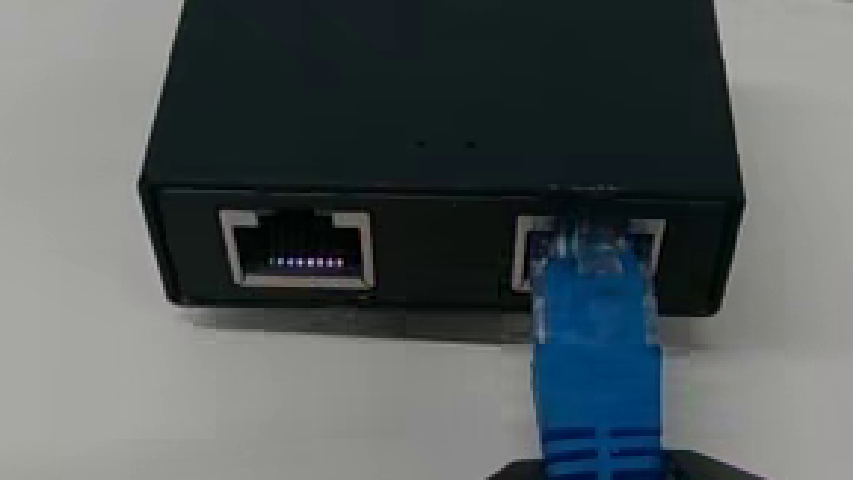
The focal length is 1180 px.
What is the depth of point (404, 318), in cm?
13.5
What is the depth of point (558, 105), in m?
0.119
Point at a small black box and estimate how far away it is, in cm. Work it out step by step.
Pixel: (442, 40)
Endpoints: (157, 104), (731, 121)
Size in the image = sqrt((731 - 157)^2 + (121 - 104)^2) = 574 px
Real size: about 5.8 cm
Distance from the camera = focal length * real size / size in the image = 1180 * 5.8 / 574 = 11.9 cm
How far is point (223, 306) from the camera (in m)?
0.127
